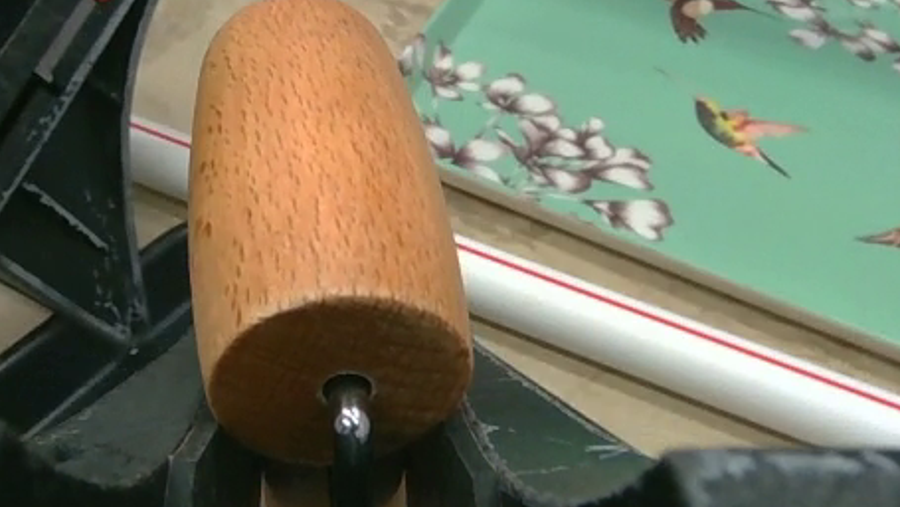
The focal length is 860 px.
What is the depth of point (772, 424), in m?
0.28
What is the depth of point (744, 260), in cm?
34.1
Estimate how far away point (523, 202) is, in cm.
35.0
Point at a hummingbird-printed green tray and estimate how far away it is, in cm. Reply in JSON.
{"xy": [847, 127], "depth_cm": 40.3}
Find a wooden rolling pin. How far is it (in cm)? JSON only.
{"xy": [329, 296], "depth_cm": 7.8}
